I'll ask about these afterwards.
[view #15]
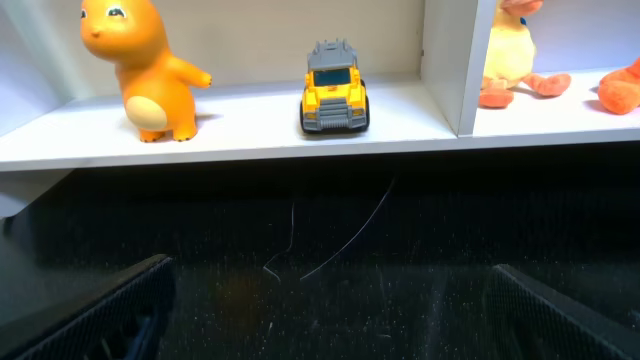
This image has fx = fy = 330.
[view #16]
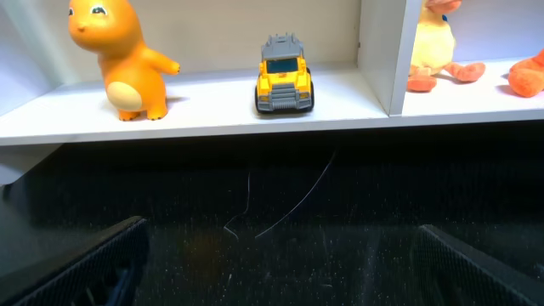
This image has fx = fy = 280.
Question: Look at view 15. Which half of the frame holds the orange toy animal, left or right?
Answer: right

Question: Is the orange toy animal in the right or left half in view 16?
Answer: right

